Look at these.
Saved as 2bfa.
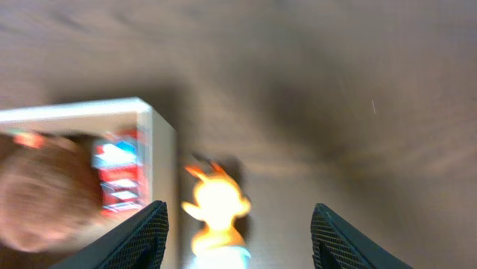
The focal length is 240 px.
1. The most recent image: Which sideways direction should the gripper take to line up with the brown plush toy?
Left.
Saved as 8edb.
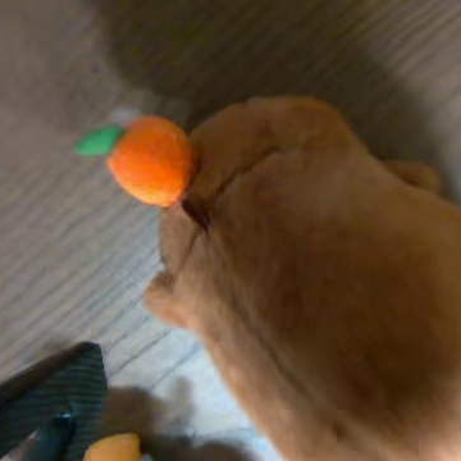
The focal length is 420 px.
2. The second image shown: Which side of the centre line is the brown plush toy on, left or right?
Right.
